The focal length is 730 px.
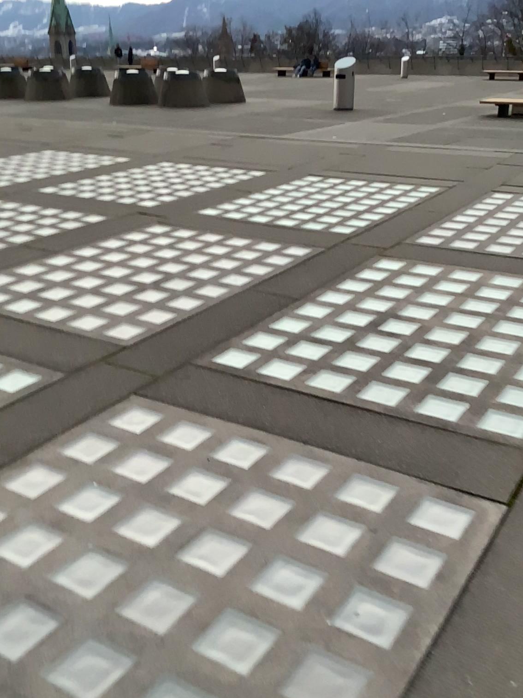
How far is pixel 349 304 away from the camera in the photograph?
14.2 feet

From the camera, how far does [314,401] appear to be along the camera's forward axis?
321 centimetres

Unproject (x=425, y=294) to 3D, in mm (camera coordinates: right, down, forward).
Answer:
(994, -332, 4446)

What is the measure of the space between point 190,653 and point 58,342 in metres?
2.31

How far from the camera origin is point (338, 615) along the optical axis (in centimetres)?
201

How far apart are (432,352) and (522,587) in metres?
1.73

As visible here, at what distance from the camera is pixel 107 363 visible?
3613mm

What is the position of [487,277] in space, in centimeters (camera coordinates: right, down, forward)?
(145, -46, 469)

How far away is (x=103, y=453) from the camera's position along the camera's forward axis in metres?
2.83

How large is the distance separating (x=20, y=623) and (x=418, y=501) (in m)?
1.33

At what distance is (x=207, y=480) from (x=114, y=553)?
19.0 inches

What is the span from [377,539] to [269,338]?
1718 millimetres

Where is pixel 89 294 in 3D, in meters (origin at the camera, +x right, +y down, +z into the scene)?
(-1.05, -0.34, 4.53)

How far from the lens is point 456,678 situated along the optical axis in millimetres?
1792

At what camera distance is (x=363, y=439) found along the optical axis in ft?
9.51

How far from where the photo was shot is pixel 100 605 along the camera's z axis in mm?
2053

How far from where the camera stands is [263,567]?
2196 mm

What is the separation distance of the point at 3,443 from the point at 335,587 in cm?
151
